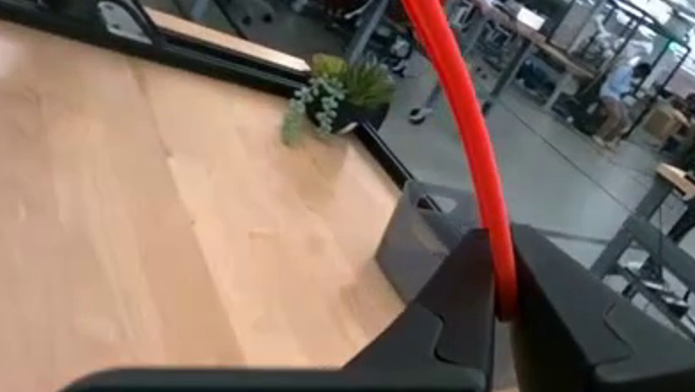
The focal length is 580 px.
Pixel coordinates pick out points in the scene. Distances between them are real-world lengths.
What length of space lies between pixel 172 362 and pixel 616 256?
9.239 feet

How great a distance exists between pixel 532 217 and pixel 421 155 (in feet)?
2.570

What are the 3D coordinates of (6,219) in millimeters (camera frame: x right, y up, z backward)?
(-210, -13, -397)

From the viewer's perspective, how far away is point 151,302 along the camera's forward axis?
1.291ft

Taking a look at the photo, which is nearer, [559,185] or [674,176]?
[674,176]

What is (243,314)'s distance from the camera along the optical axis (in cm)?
42.3

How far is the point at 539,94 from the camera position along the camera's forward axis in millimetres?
5189

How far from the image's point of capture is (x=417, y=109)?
12.902 feet

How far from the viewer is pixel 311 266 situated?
19.85 inches

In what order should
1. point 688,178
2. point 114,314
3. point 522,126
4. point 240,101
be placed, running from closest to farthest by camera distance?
1. point 114,314
2. point 240,101
3. point 688,178
4. point 522,126

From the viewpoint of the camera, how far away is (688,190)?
2.289 meters

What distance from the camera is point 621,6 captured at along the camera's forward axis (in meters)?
4.786

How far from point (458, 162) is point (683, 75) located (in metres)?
2.545

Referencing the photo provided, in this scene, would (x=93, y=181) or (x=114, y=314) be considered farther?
(x=93, y=181)

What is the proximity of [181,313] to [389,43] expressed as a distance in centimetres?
426.9

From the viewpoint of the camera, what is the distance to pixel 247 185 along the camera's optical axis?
0.564 metres

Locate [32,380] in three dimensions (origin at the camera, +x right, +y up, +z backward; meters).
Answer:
(-0.153, -0.090, -0.319)

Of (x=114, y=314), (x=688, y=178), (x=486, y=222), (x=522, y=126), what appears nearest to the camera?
(x=486, y=222)

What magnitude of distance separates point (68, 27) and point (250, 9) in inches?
134.07

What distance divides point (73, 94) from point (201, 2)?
3.011 m

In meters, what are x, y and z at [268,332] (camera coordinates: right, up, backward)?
(-0.052, -0.094, -0.418)

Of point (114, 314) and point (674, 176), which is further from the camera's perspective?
point (674, 176)

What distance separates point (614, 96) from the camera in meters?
4.851
